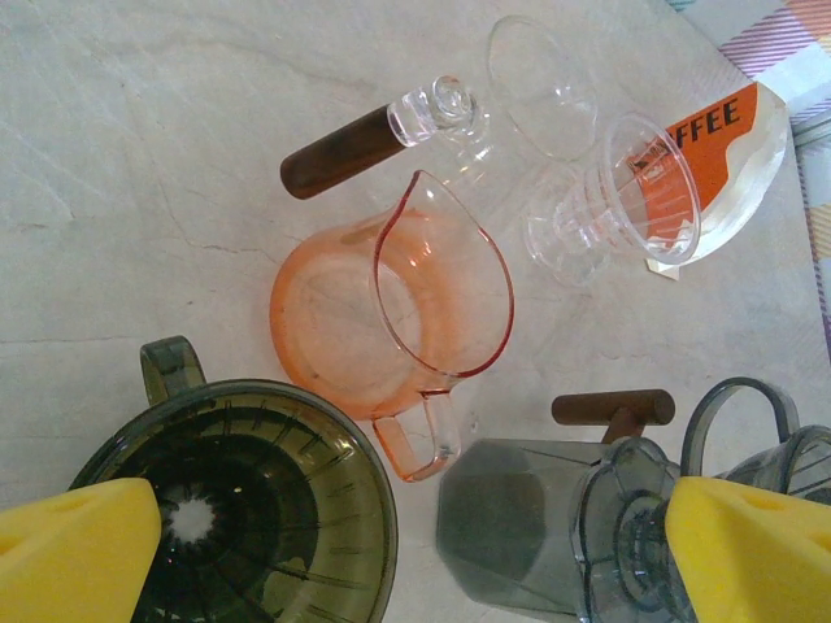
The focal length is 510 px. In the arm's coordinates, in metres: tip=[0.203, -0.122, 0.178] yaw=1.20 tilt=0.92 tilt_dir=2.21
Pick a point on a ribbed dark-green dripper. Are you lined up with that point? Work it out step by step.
Ribbed dark-green dripper: pixel (248, 505)
Spot straight below the gripper: (212, 483)
Offset right in the picture ≈ 0.015 m
Offset up in the picture ≈ -0.008 m
Picture right, in the arm's axes = (cos(yaw), sin(yaw)) = (cos(1.20), sin(1.20)) = (0.362, 0.932)
Picture up, in the arm's axes = (-sin(yaw), cos(yaw)) = (-0.932, 0.362)
Move = offset right × picture right + offset up × picture up = 0.015 × (0.362, 0.932) + (-0.008) × (-0.932, 0.362) = (0.013, 0.011) m
Target = tip + move = (0.203, -0.122) + (0.013, 0.011) = (0.216, -0.111) m
Length of the move = √(0.013² + 0.011²) = 0.017 m
Lined up (within 0.02 m)? 0.017 < 0.02, so yes
